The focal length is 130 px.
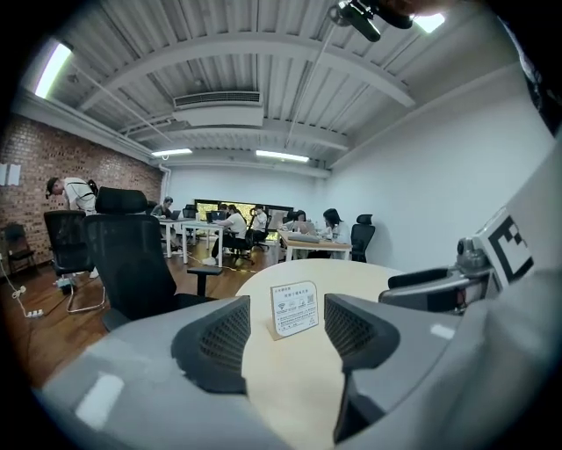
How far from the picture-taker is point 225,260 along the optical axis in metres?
2.44

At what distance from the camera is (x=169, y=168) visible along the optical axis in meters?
3.45

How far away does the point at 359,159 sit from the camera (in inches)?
87.33

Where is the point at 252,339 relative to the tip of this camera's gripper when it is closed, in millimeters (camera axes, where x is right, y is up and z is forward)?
(-74, -171, 109)

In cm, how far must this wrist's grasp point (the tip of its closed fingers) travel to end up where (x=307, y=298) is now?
19.5

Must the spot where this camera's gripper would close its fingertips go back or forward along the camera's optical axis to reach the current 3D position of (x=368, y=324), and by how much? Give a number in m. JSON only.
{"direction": "back", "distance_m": 0.047}

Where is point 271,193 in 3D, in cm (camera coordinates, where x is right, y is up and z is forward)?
(-42.6, 112.0, 414.3)

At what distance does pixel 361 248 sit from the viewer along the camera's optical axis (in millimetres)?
1801

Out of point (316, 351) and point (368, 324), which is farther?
point (316, 351)

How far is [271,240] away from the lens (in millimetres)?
4486

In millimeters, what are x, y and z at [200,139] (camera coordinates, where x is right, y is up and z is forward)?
(-2240, 2379, 2784)

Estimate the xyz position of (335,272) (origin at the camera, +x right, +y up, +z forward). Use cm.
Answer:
(26.0, -22.1, 64.0)

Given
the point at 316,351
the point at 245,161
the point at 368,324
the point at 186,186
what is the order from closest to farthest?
the point at 368,324
the point at 316,351
the point at 245,161
the point at 186,186

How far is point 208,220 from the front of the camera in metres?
2.24

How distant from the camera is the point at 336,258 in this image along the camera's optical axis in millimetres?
1645

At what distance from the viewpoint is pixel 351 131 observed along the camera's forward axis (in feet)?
7.09

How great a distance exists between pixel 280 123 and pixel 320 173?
1771 millimetres

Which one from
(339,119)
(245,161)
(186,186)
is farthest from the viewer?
(186,186)

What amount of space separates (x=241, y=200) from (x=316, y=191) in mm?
2417

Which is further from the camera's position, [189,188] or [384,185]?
[189,188]

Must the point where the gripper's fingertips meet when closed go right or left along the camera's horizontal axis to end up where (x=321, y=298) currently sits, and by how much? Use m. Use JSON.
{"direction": "right", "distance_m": 0.113}

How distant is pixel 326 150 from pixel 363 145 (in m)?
1.33

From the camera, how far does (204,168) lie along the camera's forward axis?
3.66 m

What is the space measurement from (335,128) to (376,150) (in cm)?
95.1

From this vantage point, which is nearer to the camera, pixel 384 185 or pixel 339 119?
pixel 384 185

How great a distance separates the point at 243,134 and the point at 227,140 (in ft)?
1.83

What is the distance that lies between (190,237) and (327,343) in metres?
4.32
